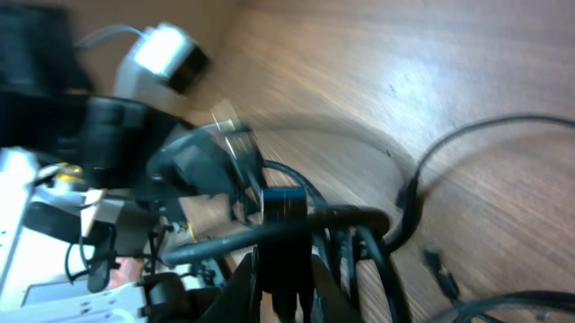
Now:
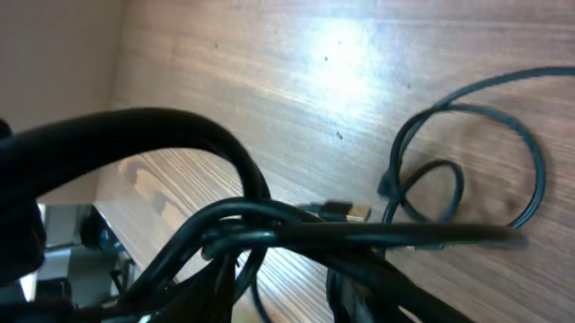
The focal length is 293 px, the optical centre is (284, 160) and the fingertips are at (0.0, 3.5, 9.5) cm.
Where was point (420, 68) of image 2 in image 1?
[467, 114]
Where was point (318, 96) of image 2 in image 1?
[378, 117]
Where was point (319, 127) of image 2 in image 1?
[373, 144]
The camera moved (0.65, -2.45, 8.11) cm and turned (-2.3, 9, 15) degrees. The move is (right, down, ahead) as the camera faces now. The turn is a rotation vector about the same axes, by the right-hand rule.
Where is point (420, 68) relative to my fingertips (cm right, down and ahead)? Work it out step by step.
Match in image 1: (467, 114)
Lens distortion: small
Without the rotation = (467, 114) rotated by (2.3, -9, -15) degrees = (392, 69)
Parallax in x = 392 - 420 = -28 px
Pixels from centre = 392 - 284 = 108 px
Depth = (focal length * move right - pixels from centre * move ahead) / parallax = (293 * 0.65 - 108 * 8.11) / (-28) = (190.45 - 875.88) / (-28) = -685.43 / (-28) = 24.5 cm
Right of the camera ≈ 11.5 cm
Down from the camera ≈ -7.8 cm
From the fingertips = (right, down, depth) - fingertips = (11.5, -7.8, 24.5) - (0.0, 3.5, 9.5) = (11.5, -11.3, 15.0) cm
Between the fingers? no
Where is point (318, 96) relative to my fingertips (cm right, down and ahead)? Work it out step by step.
Match in image 1: (378, 117)
Lens distortion: small
Without the rotation = (378, 117) rotated by (2.3, -9, -15) degrees = (315, 90)
Parallax in y = 90 - 96 = -6 px, too small to triangulate
Estimated depth ≈ 32.0 cm
Right of the camera = (x - centre x) * depth / focal length = (318 - 284) * 32.0 / 293 = 3.7 cm
Down from the camera = (y - centre y) * depth / focal length = (96 - 160) * 32.0 / 293 = -7.0 cm
From the fingertips = (right, down, depth) - fingertips = (3.7, -7.0, 32.0) - (0.0, 3.5, 9.5) = (3.7, -10.5, 22.5) cm
Between the fingers? no
